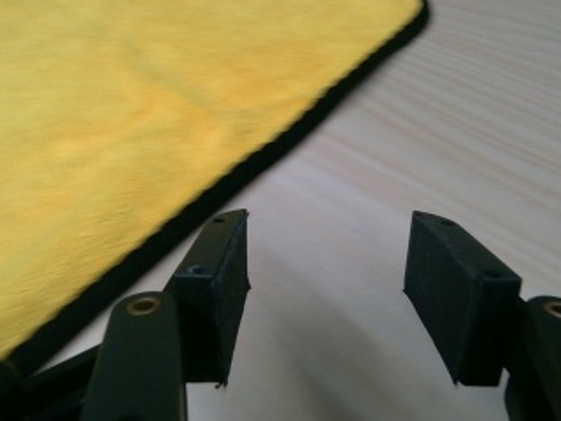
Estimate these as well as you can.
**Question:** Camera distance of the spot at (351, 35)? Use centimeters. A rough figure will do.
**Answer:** 22 centimeters

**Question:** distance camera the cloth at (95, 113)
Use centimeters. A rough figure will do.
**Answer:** 19 centimeters

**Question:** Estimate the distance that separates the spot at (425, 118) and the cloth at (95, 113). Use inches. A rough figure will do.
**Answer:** 6 inches

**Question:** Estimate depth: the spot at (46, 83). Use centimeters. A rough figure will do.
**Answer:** 20 centimeters

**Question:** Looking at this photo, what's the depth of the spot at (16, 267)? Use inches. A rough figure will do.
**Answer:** 6 inches

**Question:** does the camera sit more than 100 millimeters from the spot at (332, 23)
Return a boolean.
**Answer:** True

